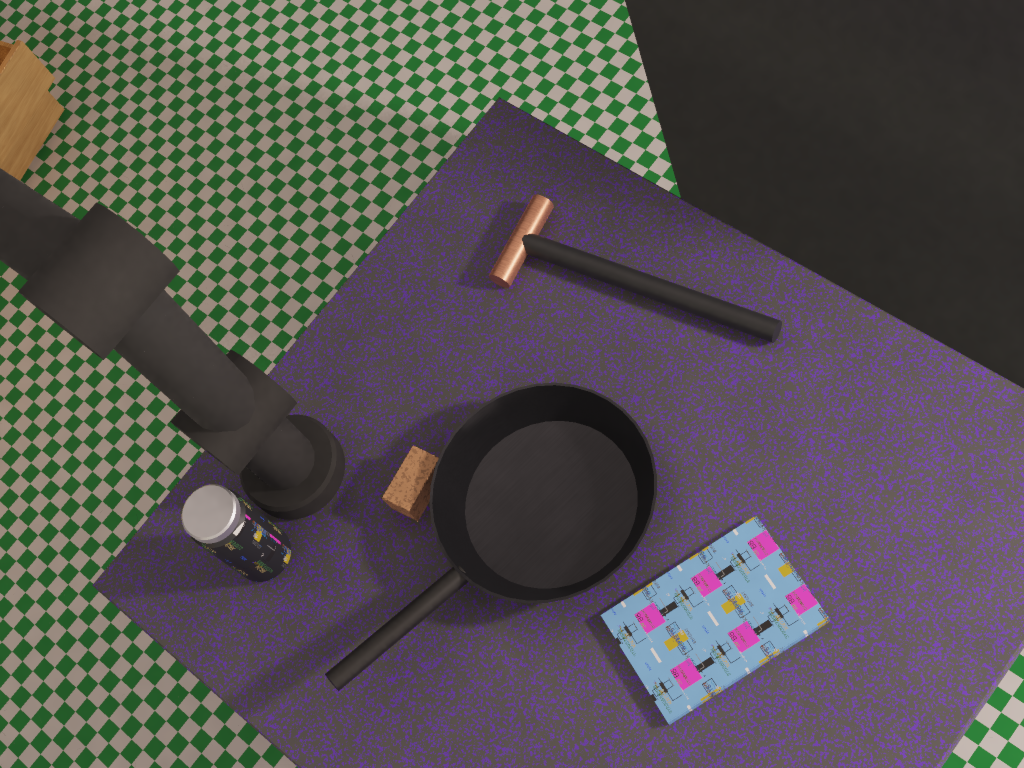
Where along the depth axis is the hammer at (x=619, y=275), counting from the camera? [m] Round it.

around 1.6 m

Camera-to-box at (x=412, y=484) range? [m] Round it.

around 1.6 m

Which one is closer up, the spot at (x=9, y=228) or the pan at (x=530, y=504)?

the spot at (x=9, y=228)

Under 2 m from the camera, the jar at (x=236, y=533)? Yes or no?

yes

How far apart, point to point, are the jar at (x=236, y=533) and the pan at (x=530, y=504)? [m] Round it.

around 0.3 m

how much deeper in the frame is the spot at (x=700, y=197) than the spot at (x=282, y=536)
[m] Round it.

around 0.7 m

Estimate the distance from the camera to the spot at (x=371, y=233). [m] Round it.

around 2.6 m

